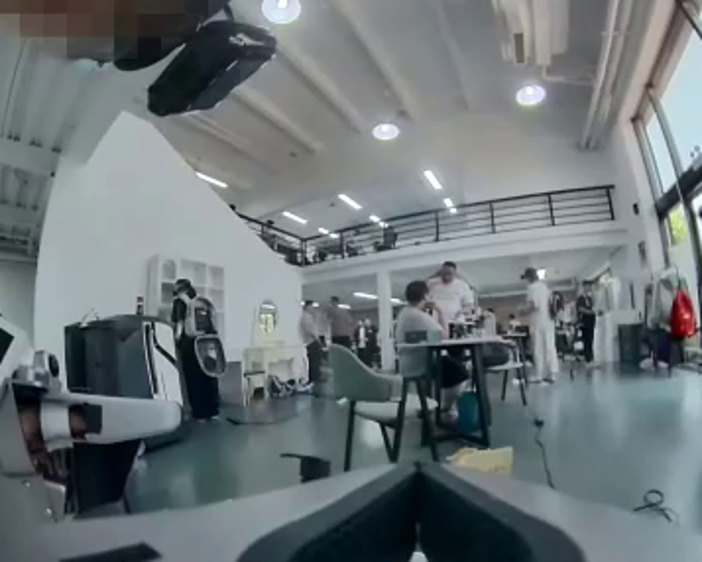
**From this vantage point, how far off is the point at (254, 148)?**
8.1m

**Tell me which of the point at (585, 107) and the point at (671, 488) is more distant from the lens.**
The point at (585, 107)

**Check whether the distance from the camera to the point at (504, 433) exceeds 4m.**
No

